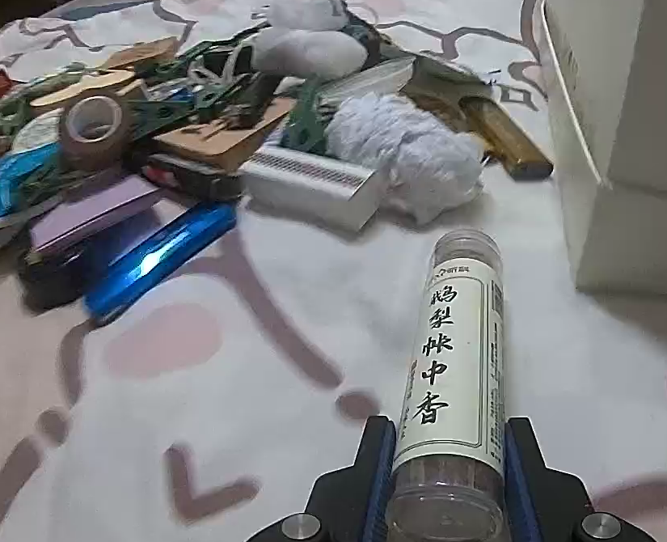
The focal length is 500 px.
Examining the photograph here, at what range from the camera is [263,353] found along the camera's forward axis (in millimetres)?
161

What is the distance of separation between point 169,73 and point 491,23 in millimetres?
280

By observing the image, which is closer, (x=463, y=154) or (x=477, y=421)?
(x=477, y=421)

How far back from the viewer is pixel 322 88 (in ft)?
0.839

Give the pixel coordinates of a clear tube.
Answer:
(458, 371)

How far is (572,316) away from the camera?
162 mm

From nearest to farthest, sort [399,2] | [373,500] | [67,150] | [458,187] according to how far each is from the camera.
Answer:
[373,500]
[458,187]
[67,150]
[399,2]

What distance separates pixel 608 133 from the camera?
0.141 m

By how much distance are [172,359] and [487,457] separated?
111 millimetres

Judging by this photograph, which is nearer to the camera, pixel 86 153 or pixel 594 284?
pixel 594 284

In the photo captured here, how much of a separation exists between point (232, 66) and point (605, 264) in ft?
0.827

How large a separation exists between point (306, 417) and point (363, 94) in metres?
0.164

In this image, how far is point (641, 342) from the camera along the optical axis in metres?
0.148

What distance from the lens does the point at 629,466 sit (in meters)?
0.113

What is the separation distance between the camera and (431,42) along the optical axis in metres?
0.377

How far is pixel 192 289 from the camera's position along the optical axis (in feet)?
0.628

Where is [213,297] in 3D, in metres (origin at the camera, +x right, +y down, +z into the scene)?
(-0.046, 0.009, 0.186)

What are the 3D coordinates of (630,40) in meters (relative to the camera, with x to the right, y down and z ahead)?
(0.083, -0.072, 0.118)
